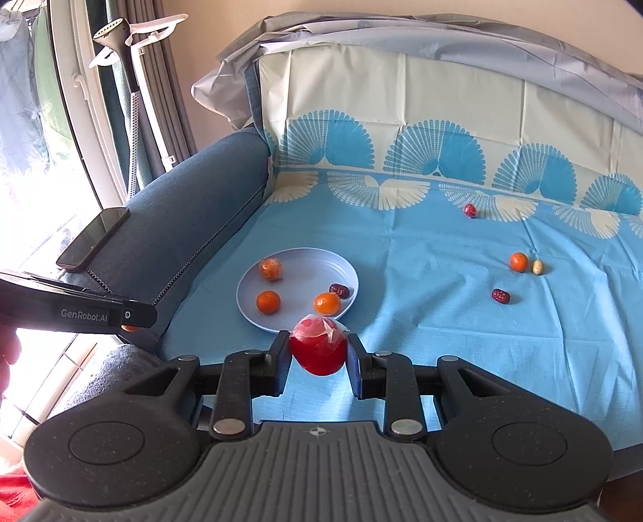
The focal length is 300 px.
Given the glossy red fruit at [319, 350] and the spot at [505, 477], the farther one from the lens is the glossy red fruit at [319, 350].
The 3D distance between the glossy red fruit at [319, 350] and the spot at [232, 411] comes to 6.4 cm.
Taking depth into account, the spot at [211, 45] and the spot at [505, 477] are 124.1 cm apart.
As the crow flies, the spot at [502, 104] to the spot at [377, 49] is 34.6 cm.
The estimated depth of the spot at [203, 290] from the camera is 50.8 cm.
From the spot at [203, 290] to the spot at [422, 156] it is 61.4 cm.
